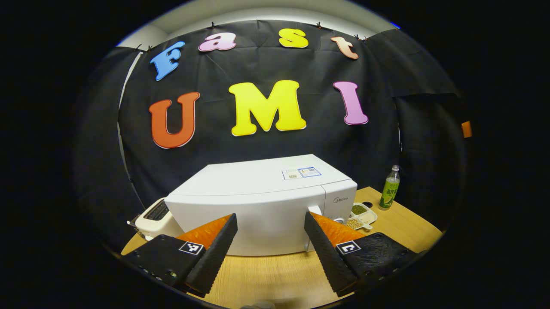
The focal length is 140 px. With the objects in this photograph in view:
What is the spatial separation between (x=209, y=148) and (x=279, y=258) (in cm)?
55.1

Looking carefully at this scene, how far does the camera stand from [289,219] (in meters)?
0.226

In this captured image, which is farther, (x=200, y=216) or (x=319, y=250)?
(x=200, y=216)

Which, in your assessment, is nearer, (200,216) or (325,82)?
(200,216)

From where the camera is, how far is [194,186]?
0.267 m

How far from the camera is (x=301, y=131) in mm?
627

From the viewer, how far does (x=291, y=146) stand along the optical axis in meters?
0.632

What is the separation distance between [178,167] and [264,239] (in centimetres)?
55.2

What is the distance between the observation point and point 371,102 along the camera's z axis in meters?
0.614

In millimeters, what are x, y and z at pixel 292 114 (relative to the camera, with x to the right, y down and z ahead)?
(85, -223, 608)

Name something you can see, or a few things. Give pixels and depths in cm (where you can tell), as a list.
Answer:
- microwave oven [266,202]: 21.0 cm
- desk [275,274]

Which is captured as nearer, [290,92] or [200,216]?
[200,216]

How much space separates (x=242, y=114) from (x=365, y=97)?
0.716 metres

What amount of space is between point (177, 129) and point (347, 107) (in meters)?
0.867

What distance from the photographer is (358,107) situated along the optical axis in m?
0.614

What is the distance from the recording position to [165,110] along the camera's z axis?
0.482m

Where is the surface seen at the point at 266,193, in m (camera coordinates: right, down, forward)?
(-0.013, 0.071, 0.226)

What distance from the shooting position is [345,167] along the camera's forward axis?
666 millimetres
